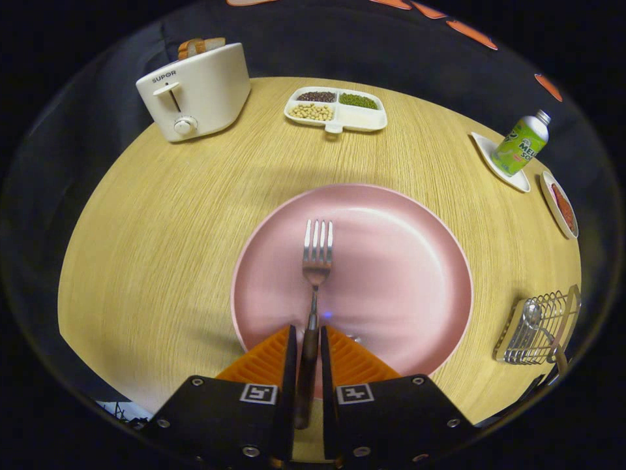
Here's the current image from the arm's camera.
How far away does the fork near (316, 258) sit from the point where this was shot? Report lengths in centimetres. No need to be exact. 18 cm.
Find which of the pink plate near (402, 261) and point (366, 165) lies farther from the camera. Point (366, 165).
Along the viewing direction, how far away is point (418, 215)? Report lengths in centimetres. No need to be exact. 19 cm.
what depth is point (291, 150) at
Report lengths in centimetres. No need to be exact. 26 cm.
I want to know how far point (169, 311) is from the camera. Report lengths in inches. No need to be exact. 7 in.
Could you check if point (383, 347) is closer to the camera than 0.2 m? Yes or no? Yes.
